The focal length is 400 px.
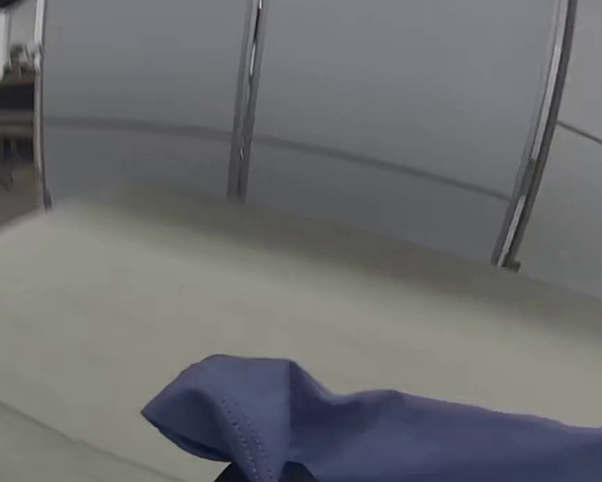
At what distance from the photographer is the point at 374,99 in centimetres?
127.6

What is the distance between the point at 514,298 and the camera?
0.799 m

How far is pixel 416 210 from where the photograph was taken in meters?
1.371

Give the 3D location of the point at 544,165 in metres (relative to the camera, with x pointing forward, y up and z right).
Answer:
(1.212, 0.283, 0.840)

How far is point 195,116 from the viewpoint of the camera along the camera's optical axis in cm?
139.4

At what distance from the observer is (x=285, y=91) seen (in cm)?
131.7

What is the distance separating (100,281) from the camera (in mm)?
568

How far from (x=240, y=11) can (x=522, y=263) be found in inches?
52.54

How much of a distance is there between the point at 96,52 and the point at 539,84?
1.633 m

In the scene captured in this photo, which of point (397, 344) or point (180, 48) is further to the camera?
point (180, 48)

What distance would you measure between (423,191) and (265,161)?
0.565 metres

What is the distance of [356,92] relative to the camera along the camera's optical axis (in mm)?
1279

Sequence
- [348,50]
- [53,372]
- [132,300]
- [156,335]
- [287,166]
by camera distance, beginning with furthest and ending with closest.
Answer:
1. [287,166]
2. [348,50]
3. [132,300]
4. [156,335]
5. [53,372]

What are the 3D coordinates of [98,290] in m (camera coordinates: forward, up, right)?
(0.544, -0.069, -0.305)

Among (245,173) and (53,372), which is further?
(245,173)

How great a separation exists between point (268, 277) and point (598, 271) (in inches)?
53.06

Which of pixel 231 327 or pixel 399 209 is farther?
pixel 399 209

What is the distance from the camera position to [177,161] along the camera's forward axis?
1.462 metres

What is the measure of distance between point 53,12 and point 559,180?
208.5 centimetres

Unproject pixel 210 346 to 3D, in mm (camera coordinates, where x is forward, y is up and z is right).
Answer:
(479, -132, -114)

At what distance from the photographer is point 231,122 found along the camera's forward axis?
1.381 m

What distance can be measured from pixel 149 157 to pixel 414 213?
1019 mm

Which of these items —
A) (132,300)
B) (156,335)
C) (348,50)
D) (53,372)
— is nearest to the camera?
(53,372)
